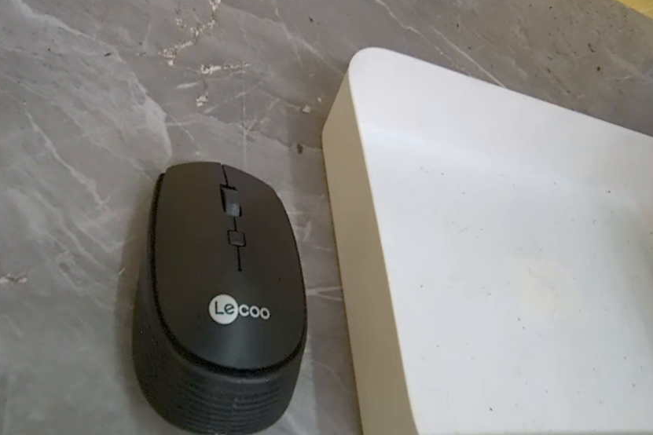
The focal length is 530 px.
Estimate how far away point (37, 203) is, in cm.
19.1
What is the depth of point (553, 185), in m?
0.34
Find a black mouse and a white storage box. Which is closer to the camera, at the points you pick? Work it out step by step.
Black mouse: pixel (221, 303), depth ≈ 16.7 cm
White storage box: pixel (551, 277), depth ≈ 29.2 cm
Depths: 16.7 < 29.2
Closer to the camera: black mouse
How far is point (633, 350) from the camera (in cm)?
29.2
